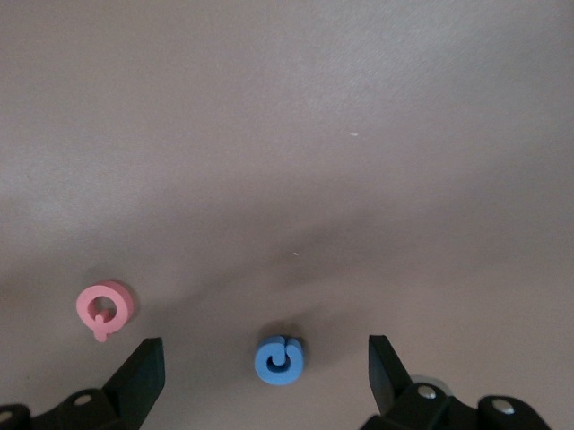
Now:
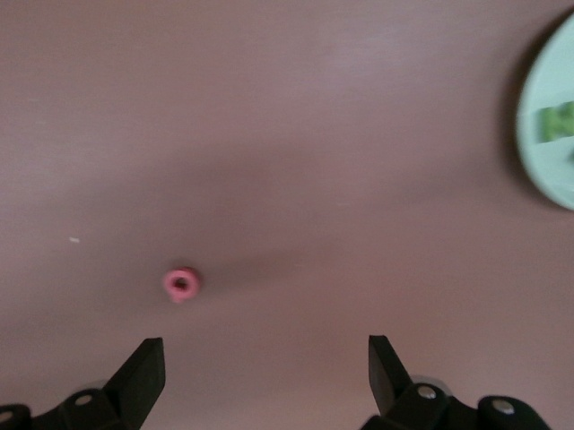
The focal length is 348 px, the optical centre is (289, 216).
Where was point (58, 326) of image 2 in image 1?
out of view
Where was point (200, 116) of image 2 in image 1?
[91, 13]
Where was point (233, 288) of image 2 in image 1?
[193, 306]
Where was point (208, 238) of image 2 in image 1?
[139, 226]
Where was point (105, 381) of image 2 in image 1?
on the gripper
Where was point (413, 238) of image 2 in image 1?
[490, 181]
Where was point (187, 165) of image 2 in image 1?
[85, 103]
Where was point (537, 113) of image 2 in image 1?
out of view
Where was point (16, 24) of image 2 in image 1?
out of view
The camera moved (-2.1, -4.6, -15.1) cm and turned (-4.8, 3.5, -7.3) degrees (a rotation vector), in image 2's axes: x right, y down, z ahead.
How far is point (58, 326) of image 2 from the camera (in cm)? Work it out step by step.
Same point in image 1: out of view, so can't triangulate
Estimated depth ≈ 38.2 cm
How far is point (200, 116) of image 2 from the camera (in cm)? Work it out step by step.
Same point in image 1: (91, 13)
Lens distortion: small
Corrected for the turn = (91, 13) rotated by (4.8, -3.5, 7.3) degrees = (81, -65)
Parallax in y = -65 - 116 = -181 px
Pixels from centre = -65 - 216 = -281 px
Depth = (focal length · move down - pixels from centre · move ahead) / parallax = (348 · (-4.6) - (-281) · (-15.1)) / (-181) = (-1600.8 - 4243.1) / (-181) = -5843.9 / (-181) = 32.3 cm
